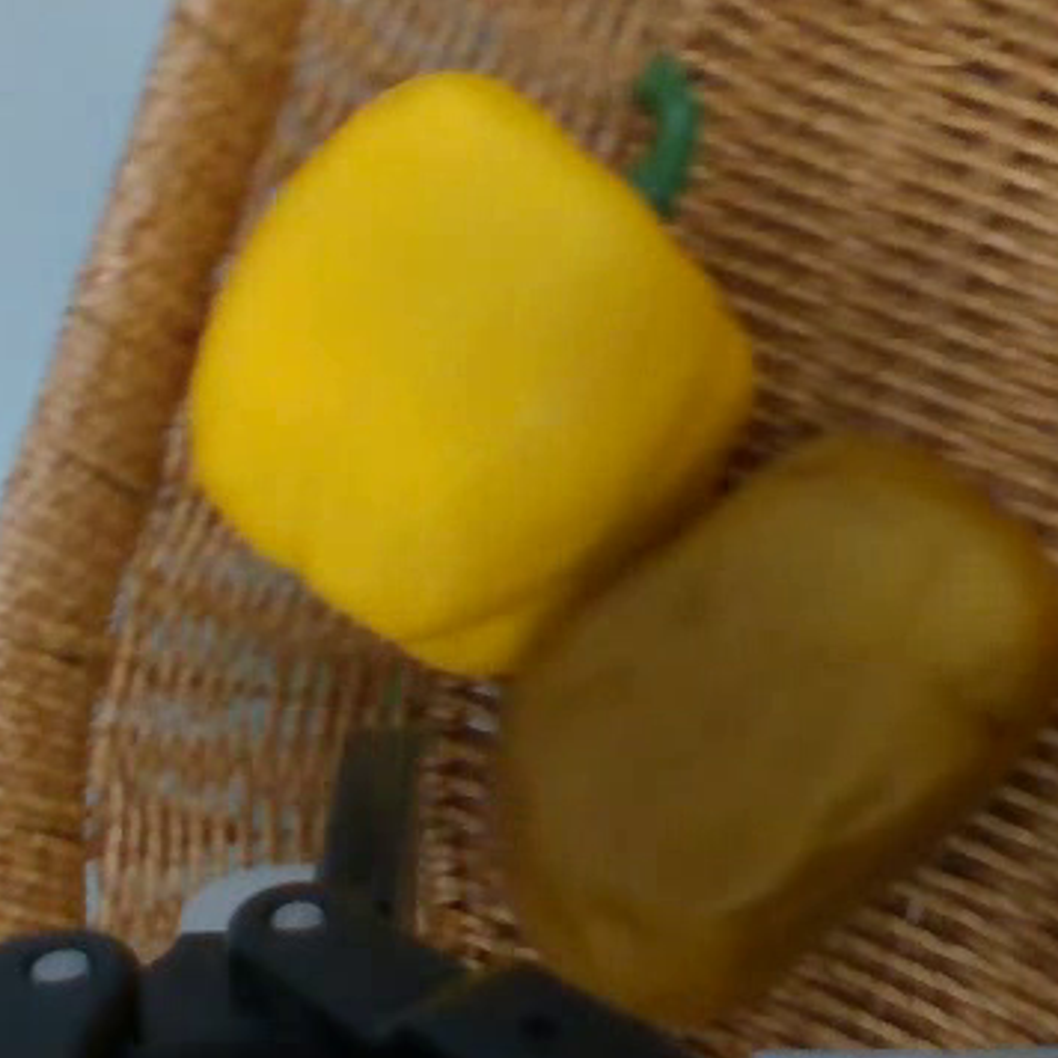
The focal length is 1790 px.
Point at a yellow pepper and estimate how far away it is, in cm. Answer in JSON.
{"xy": [471, 387], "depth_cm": 23.3}
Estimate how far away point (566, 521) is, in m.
0.242
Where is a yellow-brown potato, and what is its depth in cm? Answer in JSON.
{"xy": [815, 679], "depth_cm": 23.6}
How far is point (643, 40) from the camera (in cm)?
30.0
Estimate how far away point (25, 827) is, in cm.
26.1
